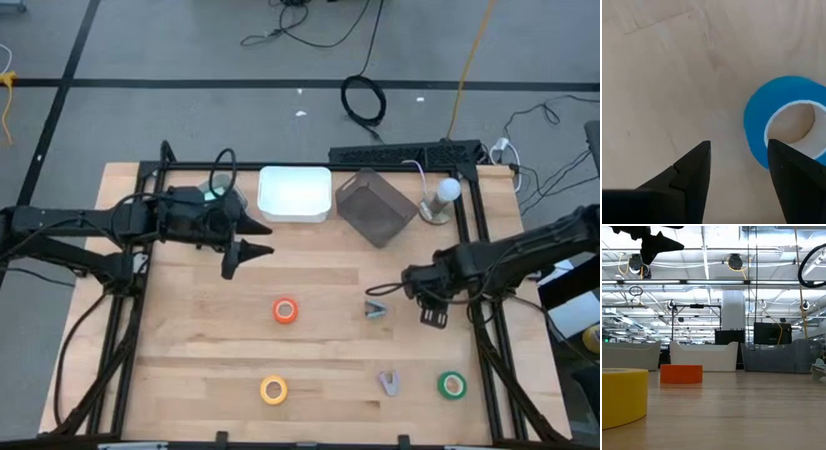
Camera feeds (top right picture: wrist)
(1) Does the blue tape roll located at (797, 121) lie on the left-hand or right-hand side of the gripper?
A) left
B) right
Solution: B
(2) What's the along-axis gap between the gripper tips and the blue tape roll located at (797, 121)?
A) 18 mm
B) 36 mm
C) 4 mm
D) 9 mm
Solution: B
